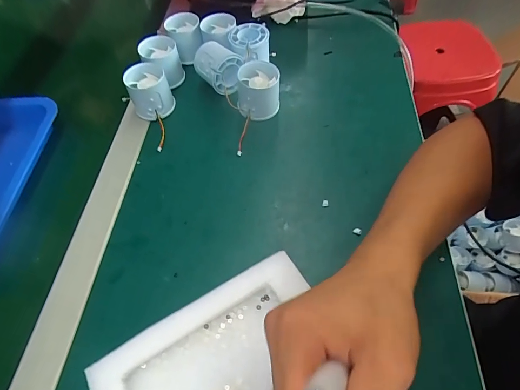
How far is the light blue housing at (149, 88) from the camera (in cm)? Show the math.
Endpoints: (139, 62), (161, 118)
True span ≈ 8.0 cm
Apparent span = √((161 - 139)² + (118 - 62)²) = 60 px
Focal length ≈ 330 px
Depth = focal length × true span / apparent span = 330 × 8.0 / 60 = 44.0 cm
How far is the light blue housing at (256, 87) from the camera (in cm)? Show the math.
Endpoints: (258, 60), (258, 121)
True span ≈ 7.8 cm
Apparent span = 121 - 60 = 61 px
Depth = focal length × true span / apparent span = 330 × 7.8 / 61 = 42.2 cm
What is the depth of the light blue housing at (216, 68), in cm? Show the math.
Endpoints: (194, 56), (237, 80)
True span ≈ 6.8 cm
Apparent span = √((237 - 194)² + (80 - 56)²) = 49 px
Depth = focal length × true span / apparent span = 330 × 6.8 / 49 = 45.8 cm
